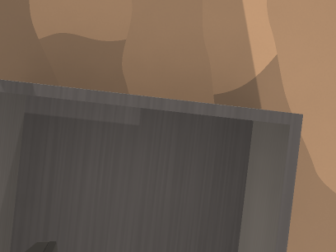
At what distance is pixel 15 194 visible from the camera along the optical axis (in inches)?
9.09

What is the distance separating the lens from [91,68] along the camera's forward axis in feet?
0.759

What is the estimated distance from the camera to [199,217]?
9.10 inches

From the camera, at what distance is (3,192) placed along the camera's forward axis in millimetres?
214

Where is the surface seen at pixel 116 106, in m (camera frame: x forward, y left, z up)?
(0.229, 0.023, 0.009)

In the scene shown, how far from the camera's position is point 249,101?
0.231m

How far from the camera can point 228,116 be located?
15.6 centimetres

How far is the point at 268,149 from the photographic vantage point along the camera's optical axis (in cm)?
18.5

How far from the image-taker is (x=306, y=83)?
23.0 centimetres

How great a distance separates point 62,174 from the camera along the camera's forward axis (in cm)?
23.1
